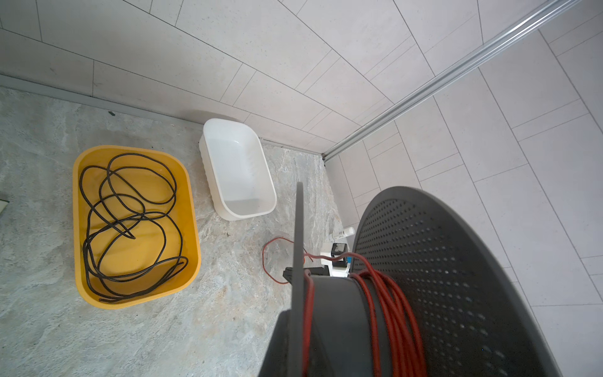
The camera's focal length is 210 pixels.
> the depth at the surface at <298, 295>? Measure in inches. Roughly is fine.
~3 inches.
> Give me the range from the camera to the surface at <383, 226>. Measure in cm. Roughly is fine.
~14 centimeters.
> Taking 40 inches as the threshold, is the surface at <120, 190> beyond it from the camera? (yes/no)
No.
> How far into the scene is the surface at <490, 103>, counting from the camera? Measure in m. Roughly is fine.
~0.62 meters.
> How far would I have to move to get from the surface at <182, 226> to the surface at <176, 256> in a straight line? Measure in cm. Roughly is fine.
~6 centimeters.
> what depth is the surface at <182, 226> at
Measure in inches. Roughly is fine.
~17 inches.
